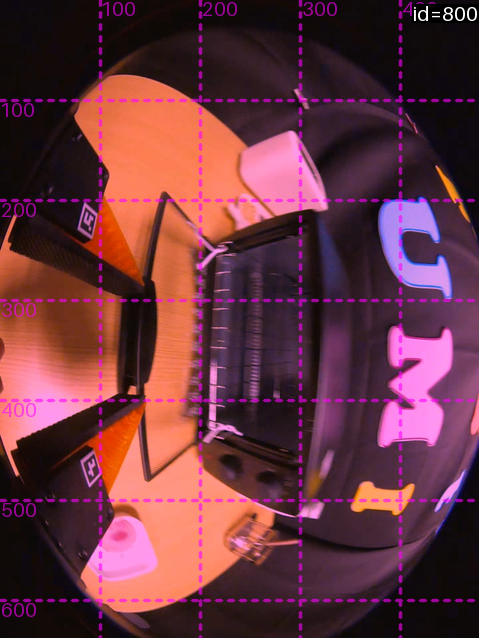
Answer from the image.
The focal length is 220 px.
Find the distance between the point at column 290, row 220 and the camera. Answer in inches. 8.6 inches
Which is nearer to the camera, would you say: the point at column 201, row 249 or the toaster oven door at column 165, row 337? the toaster oven door at column 165, row 337
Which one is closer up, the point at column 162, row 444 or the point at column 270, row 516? the point at column 162, row 444
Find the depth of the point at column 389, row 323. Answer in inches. 18.0 inches
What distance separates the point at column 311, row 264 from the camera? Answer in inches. 7.7 inches
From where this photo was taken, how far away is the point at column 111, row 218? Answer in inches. 3.5 inches
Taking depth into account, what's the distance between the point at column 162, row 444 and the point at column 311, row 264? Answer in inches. 11.6 inches
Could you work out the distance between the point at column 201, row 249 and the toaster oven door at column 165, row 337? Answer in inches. 6.0 inches
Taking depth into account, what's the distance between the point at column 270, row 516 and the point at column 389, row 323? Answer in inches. 29.2 inches
